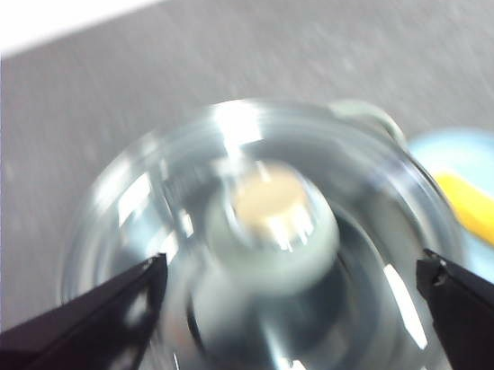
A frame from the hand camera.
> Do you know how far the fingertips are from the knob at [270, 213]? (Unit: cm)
7.7 centimeters
